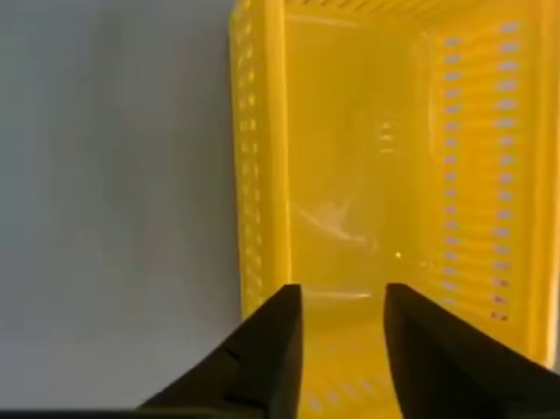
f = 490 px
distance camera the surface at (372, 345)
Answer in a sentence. It's roughly 21.4 centimetres from the lens.
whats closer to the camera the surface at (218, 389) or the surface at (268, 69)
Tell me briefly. The surface at (218, 389), by the look of it.
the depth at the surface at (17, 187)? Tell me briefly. About 16.4 centimetres.
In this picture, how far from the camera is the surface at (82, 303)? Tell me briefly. About 17.5 centimetres.
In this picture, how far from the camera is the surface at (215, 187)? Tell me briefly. Around 19.1 centimetres.
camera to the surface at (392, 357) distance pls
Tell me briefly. Around 9.5 centimetres.
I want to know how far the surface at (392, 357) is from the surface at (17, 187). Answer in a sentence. My estimate is 13.3 centimetres.
